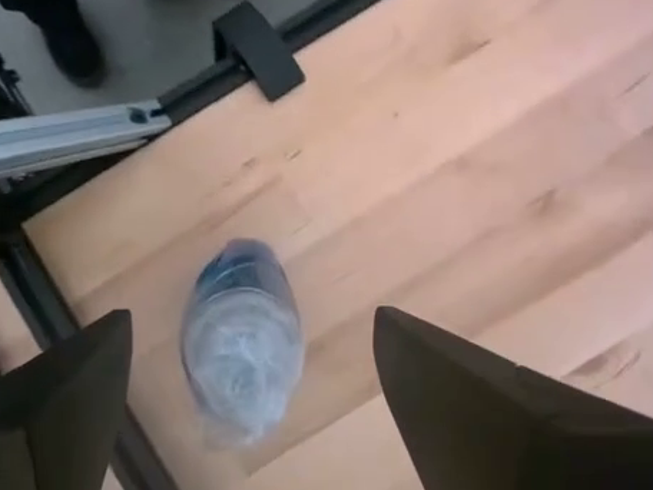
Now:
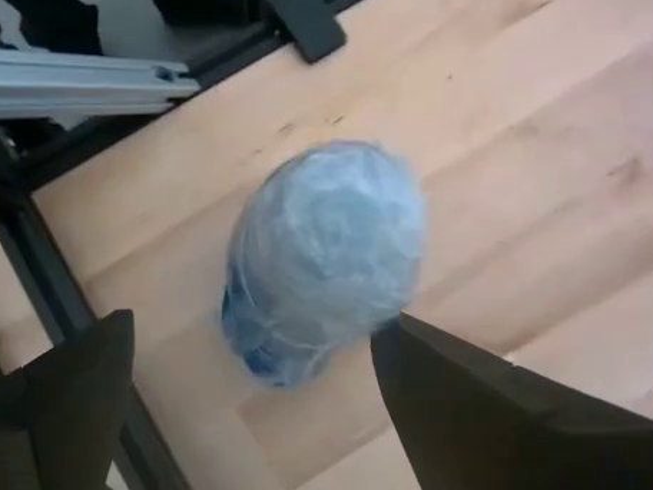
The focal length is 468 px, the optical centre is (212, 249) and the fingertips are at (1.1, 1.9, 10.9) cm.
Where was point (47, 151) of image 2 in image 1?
[36, 182]
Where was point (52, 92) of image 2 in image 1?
[38, 154]
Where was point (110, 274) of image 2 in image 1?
[97, 295]
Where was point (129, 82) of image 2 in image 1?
[105, 132]
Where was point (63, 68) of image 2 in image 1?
[47, 128]
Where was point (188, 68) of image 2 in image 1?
[160, 104]
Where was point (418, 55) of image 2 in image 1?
[369, 92]
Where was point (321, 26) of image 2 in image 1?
[280, 66]
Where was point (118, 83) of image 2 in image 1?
[95, 135]
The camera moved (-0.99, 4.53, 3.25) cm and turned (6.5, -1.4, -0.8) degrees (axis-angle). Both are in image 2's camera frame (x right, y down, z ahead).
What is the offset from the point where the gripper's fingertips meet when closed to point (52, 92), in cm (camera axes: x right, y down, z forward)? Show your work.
In image 1: (38, 154)
Lens distortion: small
Corrected for the turn = (38, 154) rotated by (-6.5, 1.4, 0.8) degrees = (55, 207)
Parallax in y = 207 − 92 = 115 px
Pixels from centre = 207 − 249 = -42 px
Depth = (focal length × move down − pixels from centre × move ahead) ÷ parallax = (468 × 4.53 − (-42) × 3.25) ÷ 115 = (2120.04 − (-136.5)) ÷ 115 = 2256.54 ÷ 115 = 19.6 cm
Right of the camera = (x − centre x) × depth ÷ focal length = (52 − 212) × 19.6 ÷ 468 = -6.7 cm
Down from the camera = (y − centre y) × depth ÷ focal length = (92 − 249) × 19.6 ÷ 468 = -6.6 cm
From the fingertips = (right, down, depth) − fingertips = (-6.7, -6.6, 19.6) − (1.1, 1.9, 10.9) = (-7.8, -8.5, 8.7) cm
Would closing now pinch that exact spot? no
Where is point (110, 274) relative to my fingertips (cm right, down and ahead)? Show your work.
In image 1: (97, 295)
Lens distortion: small
Corrected for the turn = (97, 295) rotated by (-6.5, 1.4, 0.8) degrees = (106, 347)
Parallax in y = 347 − 274 = 73 px
Pixels from centre = 347 − 249 = 98 px
Depth = (focal length × move down − pixels from centre × move ahead) ÷ parallax = (468 × 4.53 − 98 × 3.25) ÷ 73 = (2120.04 − 318.5) ÷ 73 = 1801.54 ÷ 73 = 24.7 cm
Right of the camera = (x − centre x) × depth ÷ focal length = (110 − 212) × 24.7 ÷ 468 = -5.4 cm
Down from the camera = (y − centre y) × depth ÷ focal length = (274 − 249) × 24.7 ÷ 468 = 1.3 cm
From the fingertips = (right, down, depth) − fingertips = (-5.4, 1.3, 24.7) − (1.1, 1.9, 10.9) = (-6.5, -0.6, 13.8) cm
Would closing now pinch that exact spot? no
